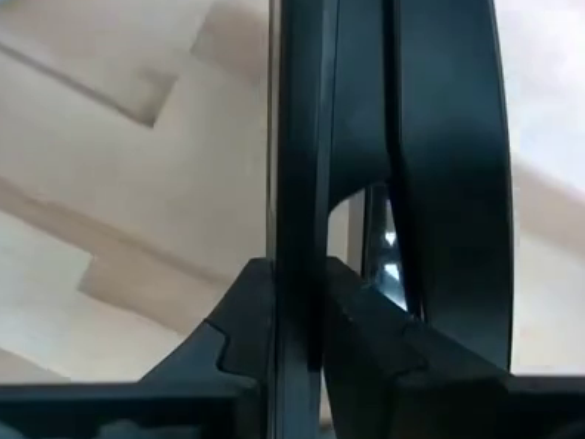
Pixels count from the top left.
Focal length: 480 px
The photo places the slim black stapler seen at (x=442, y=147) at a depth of eleven centimetres.
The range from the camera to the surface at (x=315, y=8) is nine centimetres.
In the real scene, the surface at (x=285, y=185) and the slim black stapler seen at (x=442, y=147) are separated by five centimetres, point to point.
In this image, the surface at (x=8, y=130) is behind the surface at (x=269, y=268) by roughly three centimetres.
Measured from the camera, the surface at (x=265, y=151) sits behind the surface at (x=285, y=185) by five centimetres.
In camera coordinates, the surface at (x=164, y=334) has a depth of sixteen centimetres.
